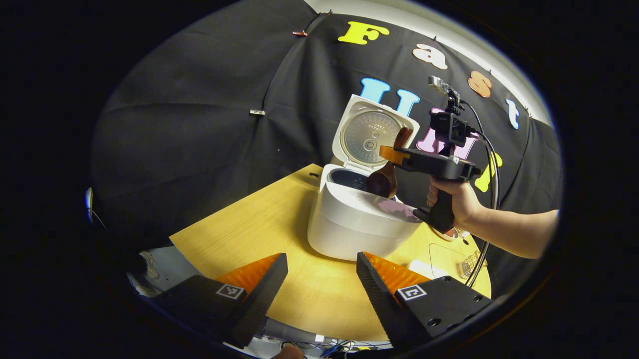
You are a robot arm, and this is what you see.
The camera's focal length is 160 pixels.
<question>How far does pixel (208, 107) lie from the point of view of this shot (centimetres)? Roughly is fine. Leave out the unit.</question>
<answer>50</answer>
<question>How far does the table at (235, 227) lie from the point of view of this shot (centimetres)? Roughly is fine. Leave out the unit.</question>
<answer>32</answer>
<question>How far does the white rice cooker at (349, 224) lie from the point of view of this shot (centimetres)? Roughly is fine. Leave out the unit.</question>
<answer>26</answer>
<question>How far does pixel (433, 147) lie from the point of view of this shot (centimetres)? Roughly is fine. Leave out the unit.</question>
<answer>69</answer>
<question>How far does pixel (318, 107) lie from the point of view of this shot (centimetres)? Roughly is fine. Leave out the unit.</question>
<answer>79</answer>
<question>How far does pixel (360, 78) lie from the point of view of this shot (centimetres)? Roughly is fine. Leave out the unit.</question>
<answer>69</answer>
